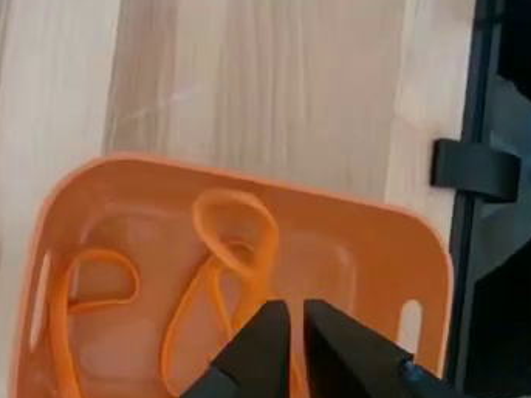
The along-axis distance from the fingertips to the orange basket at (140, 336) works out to 9.3 centimeters.
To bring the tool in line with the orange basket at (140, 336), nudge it left.
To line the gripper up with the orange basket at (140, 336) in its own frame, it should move 5.6 centimeters left and 5.8 centimeters down.
